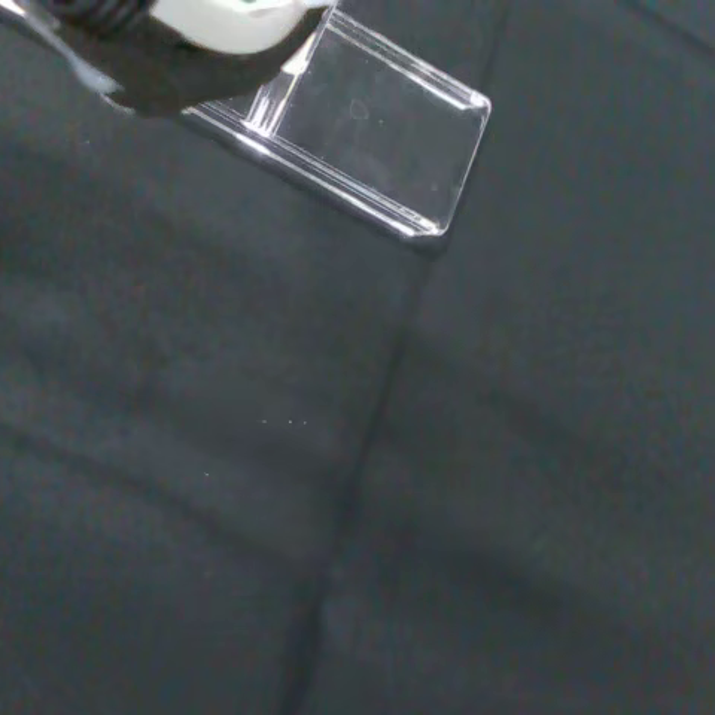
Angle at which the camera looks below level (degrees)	56
